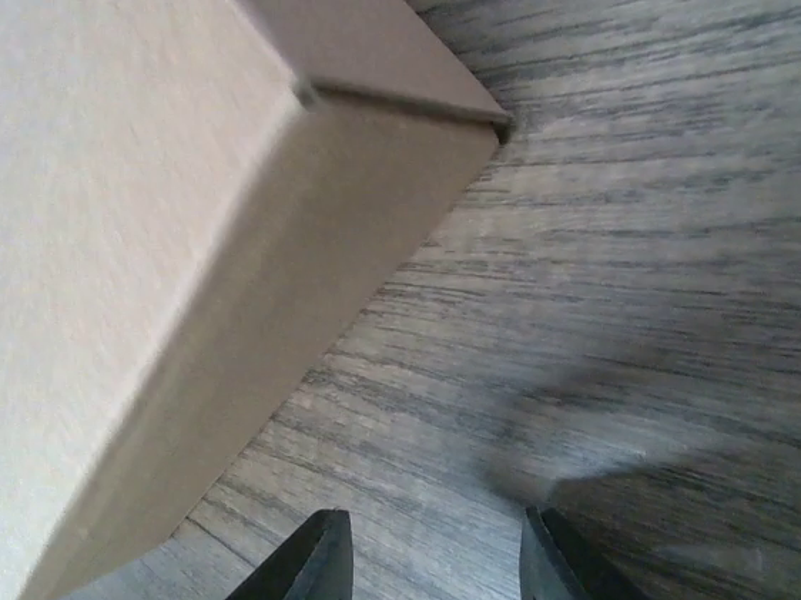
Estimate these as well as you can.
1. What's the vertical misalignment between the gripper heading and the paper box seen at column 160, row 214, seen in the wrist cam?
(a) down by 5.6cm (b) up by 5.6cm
(b)
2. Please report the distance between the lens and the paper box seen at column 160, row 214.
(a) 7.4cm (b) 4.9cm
(a)
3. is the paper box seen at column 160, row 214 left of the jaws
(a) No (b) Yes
(b)
